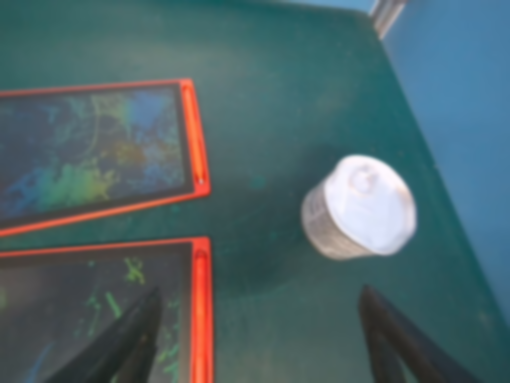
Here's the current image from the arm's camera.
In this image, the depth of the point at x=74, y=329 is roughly 17 cm.
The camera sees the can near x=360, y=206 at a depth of 17 cm.
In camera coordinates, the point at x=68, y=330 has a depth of 17 cm.
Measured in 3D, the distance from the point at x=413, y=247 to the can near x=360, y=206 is 12 cm.
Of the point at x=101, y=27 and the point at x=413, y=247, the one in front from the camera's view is the point at x=413, y=247.
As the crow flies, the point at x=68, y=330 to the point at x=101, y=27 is 33 cm.
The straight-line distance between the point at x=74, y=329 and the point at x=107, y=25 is 33 cm.
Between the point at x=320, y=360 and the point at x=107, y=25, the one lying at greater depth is the point at x=107, y=25.
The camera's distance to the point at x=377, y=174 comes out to 19 cm.
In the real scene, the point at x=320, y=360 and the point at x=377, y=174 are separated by 15 cm, point to point.
